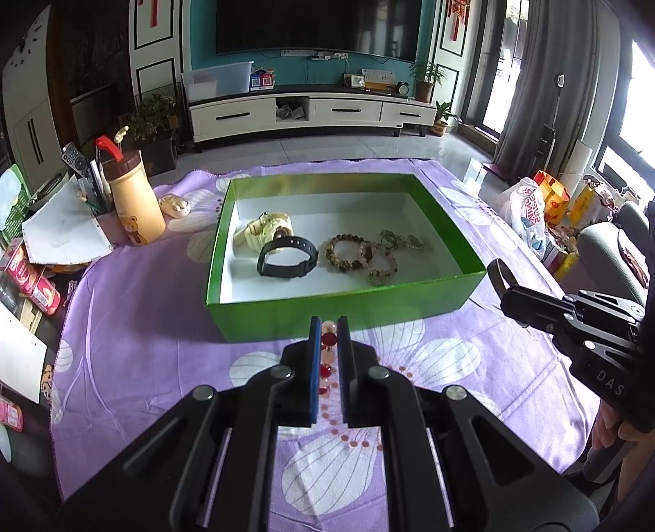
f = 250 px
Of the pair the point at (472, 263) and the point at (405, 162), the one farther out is the point at (405, 162).
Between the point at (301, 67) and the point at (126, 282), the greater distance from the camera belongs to the point at (301, 67).
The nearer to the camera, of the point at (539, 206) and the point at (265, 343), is the point at (265, 343).
